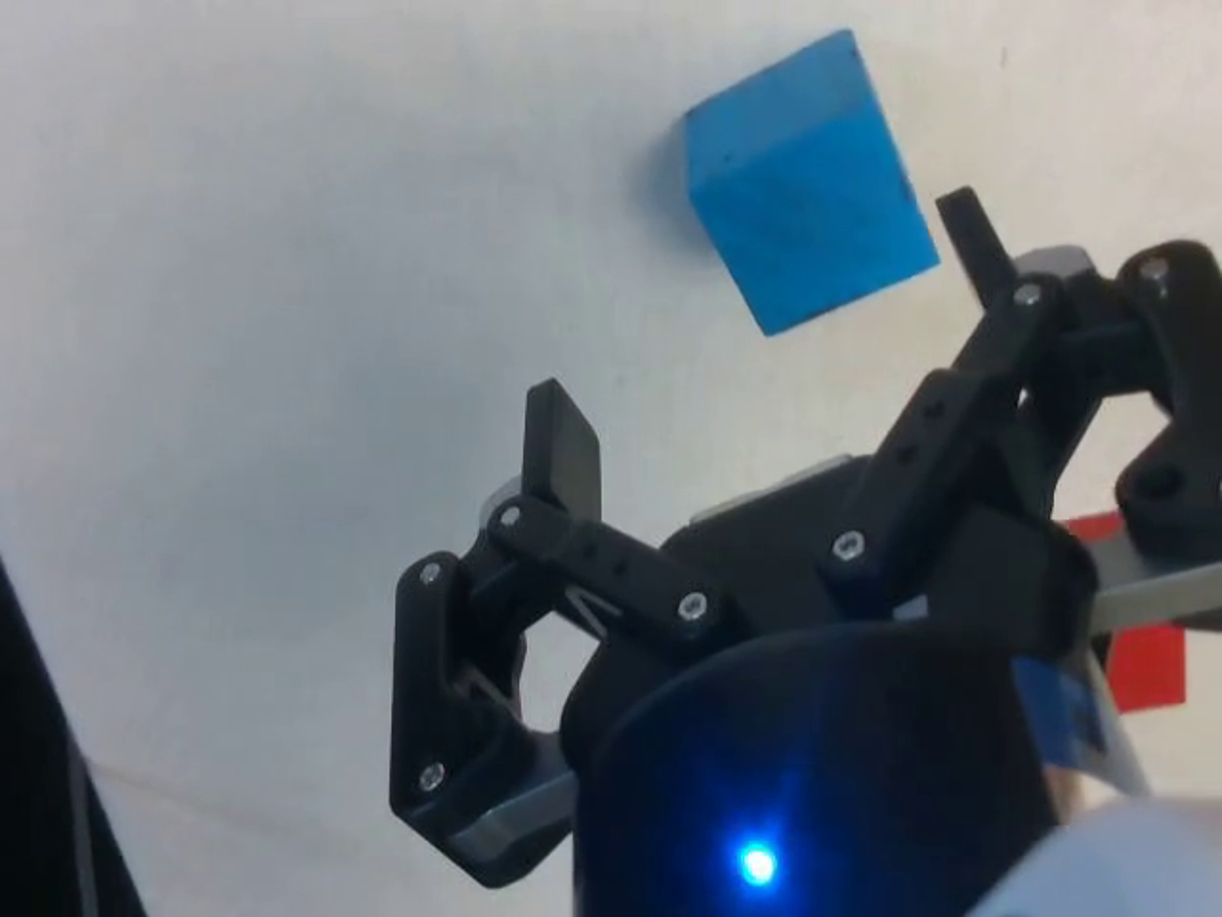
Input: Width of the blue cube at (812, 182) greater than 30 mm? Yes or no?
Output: yes
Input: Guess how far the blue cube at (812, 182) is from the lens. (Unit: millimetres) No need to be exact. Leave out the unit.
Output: 283
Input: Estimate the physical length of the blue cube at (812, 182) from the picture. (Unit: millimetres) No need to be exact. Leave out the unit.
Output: 69
